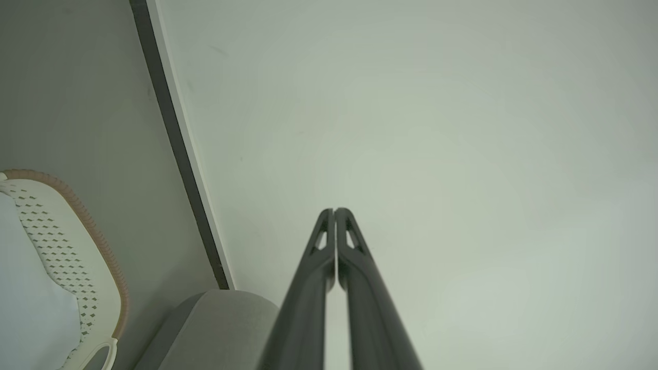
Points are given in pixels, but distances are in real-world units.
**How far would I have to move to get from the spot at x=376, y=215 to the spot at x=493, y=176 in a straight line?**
approximately 0.360 m

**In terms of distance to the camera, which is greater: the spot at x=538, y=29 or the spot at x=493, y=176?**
the spot at x=493, y=176

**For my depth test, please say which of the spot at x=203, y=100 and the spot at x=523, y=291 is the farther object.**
the spot at x=523, y=291

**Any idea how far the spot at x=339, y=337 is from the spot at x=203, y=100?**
approximately 1.029 m

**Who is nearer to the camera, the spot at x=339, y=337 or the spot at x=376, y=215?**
the spot at x=376, y=215

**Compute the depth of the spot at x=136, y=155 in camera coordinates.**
approximately 0.596 m

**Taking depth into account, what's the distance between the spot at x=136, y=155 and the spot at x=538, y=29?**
approximately 0.994 m

